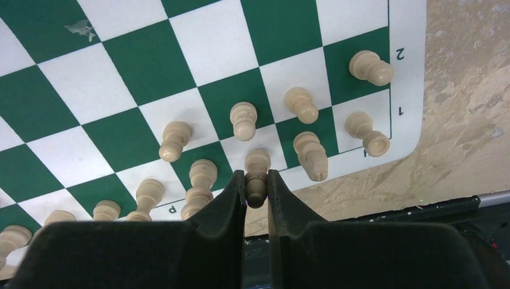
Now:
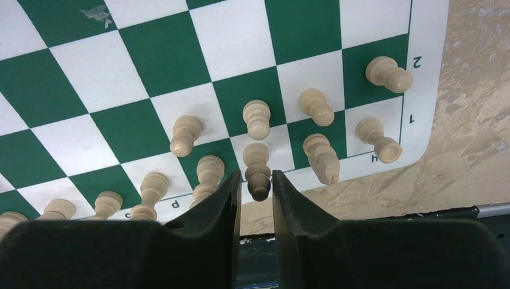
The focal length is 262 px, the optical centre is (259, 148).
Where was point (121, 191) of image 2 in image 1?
[118, 199]
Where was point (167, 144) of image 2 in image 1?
[158, 151]
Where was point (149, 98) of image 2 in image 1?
[137, 107]
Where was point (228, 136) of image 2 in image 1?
[218, 140]
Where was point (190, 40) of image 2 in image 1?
[172, 47]
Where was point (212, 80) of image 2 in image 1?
[197, 86]
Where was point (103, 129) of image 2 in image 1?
[95, 139]
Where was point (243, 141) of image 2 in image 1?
[234, 143]
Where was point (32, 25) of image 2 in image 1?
[19, 43]
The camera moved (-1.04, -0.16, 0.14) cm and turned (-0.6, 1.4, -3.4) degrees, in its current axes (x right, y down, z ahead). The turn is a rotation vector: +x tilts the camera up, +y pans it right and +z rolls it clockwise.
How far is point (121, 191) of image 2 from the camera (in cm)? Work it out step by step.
In image 1: (118, 199)
Lens distortion: small
Corrected for the turn = (118, 199) rotated by (0.6, -1.4, 3.4) degrees = (107, 188)
Parallax in x = 107 − 121 = -14 px
Pixels from centre = 107 − 259 = -152 px
Depth = (focal length × move right − pixels from centre × move ahead) ÷ parallax = (262 × (-1.04) − (-152) × 0.14) ÷ (-14) = (-272.48 − (-21.28)) ÷ (-14) = -251.2 ÷ (-14) = 17.9 cm
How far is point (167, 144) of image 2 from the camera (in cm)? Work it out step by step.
In image 1: (158, 151)
Lens distortion: small
Corrected for the turn = (158, 151) rotated by (0.6, -1.4, 3.4) degrees = (151, 142)
Parallax in x = 151 − 167 = -16 px
Pixels from centre = 151 − 259 = -108 px
Depth = (focal length × move right − pixels from centre × move ahead) ÷ parallax = (262 × (-1.04) − (-108) × 0.14) ÷ (-16) = (-272.48 − (-15.12)) ÷ (-16) = -257.36 ÷ (-16) = 16.1 cm
